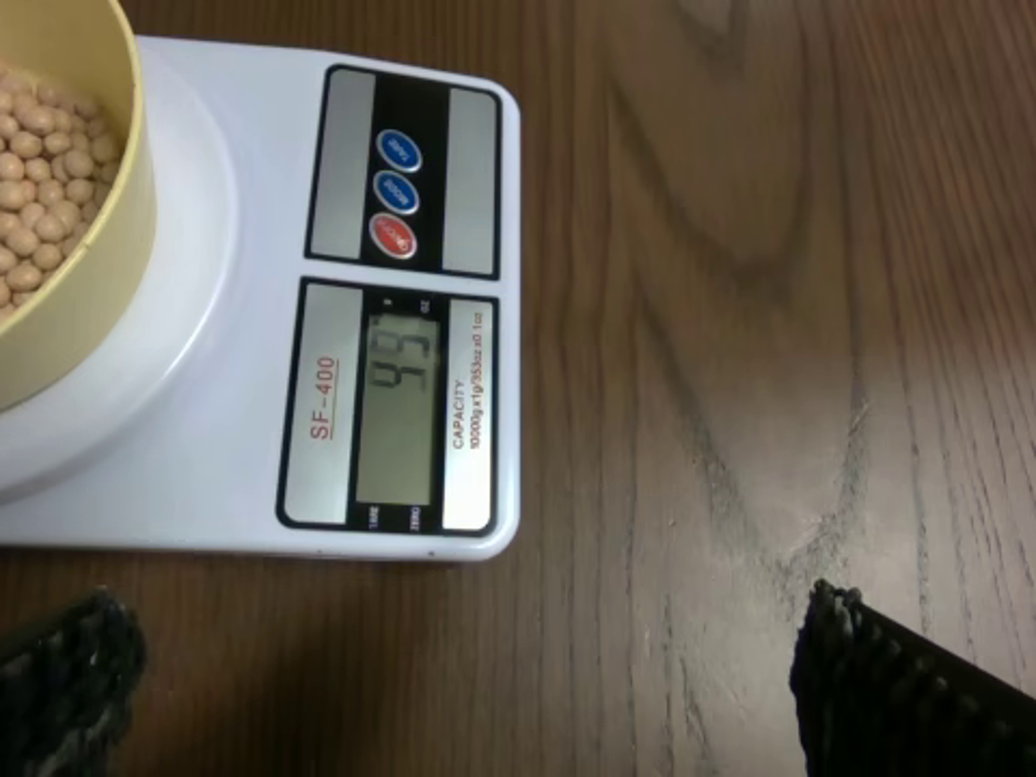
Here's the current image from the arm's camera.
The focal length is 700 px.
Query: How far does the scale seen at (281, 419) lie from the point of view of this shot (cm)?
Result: Somewhere near 17.9 cm.
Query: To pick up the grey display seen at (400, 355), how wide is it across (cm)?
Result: The grey display seen at (400, 355): about 1.9 cm.
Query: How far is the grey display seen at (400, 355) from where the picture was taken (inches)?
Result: 7.6 in from the camera.
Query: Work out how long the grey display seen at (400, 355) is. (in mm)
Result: Roughly 52 mm.
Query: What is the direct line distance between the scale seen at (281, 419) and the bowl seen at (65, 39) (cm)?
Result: roughly 10.6 cm
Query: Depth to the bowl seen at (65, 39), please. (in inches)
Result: About 6.6 in.
